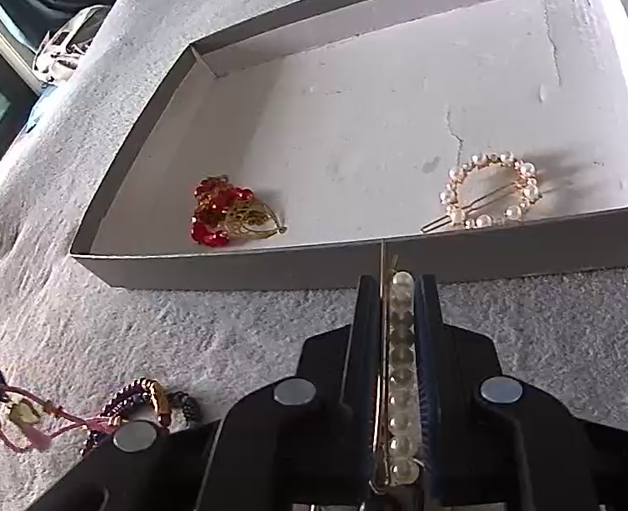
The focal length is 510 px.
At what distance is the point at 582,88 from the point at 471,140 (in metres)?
0.06

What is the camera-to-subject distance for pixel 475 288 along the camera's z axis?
182 millimetres

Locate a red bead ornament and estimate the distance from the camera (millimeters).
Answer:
(224,206), 270 millimeters

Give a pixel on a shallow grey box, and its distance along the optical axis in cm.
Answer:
(565, 264), 15.9 cm

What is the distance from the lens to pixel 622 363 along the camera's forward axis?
0.14 metres

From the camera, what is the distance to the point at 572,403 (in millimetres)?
142

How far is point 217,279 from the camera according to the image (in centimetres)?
23.3

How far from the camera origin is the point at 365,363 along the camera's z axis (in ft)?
0.30

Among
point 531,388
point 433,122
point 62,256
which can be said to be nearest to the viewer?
point 531,388

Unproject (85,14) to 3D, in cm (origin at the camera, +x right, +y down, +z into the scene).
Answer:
(-86.5, -82.1, 158.6)

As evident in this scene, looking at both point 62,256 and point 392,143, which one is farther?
point 62,256

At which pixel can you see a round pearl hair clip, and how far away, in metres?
(492, 192), 0.195 metres

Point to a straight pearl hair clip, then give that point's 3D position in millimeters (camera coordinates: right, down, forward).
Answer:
(400, 373), at (16, 24, 99)

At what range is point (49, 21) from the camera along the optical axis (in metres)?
1.68

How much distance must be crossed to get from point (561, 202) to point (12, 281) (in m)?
0.40

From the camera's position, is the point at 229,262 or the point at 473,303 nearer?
the point at 473,303

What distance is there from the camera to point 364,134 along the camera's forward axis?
0.26 meters

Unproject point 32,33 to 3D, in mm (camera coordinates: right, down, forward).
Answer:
(-1144, -796, 1660)

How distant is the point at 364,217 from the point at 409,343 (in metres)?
0.12

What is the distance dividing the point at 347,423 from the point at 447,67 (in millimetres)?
222

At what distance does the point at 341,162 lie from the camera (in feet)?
0.83
